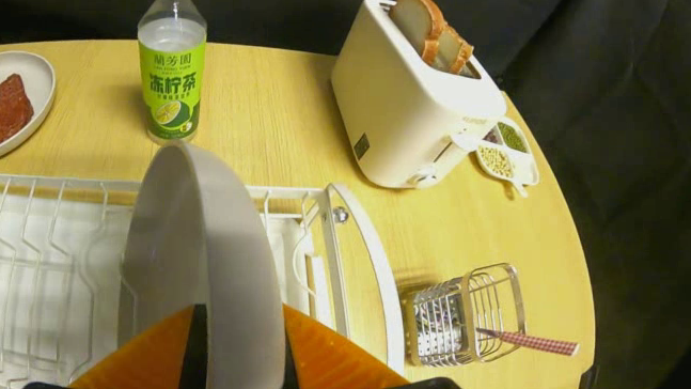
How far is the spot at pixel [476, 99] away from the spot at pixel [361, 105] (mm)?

141 mm

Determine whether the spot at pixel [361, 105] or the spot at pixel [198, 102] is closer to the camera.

The spot at pixel [198, 102]

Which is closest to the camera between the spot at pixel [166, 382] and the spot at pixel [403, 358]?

The spot at pixel [166, 382]

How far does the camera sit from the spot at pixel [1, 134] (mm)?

236 mm

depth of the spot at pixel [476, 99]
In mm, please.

319 mm

